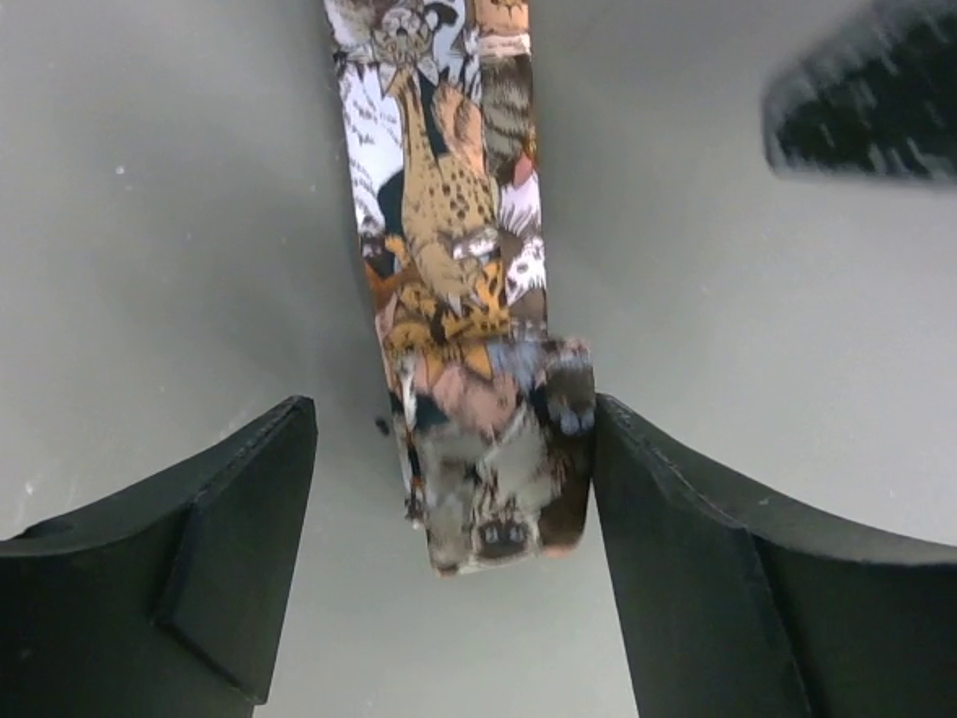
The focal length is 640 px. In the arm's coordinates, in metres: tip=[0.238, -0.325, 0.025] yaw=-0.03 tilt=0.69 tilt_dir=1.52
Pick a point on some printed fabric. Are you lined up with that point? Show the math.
Printed fabric: pixel (493, 397)
Spot straight below the gripper: (449, 410)
Offset right in the picture ≈ 0.008 m
Offset up in the picture ≈ 0.013 m
Picture right, in the arm's axes = (cos(yaw), sin(yaw)) = (cos(-0.03), sin(-0.03)) = (1.000, -0.030)
Picture up, in the arm's axes = (-sin(yaw), cos(yaw)) = (0.030, 1.000)
Move = offset right * picture right + offset up * picture up = 0.008 * (1.000, -0.030) + 0.013 * (0.030, 1.000) = (0.008, 0.013) m
Target = tip + move = (0.238, -0.325) + (0.008, 0.013) = (0.246, -0.312) m
Distance to move = sqrt(0.008^2 + 0.013^2) = 0.015 m
Lined up (within 0.02 m)? 0.015 < 0.02, so yes
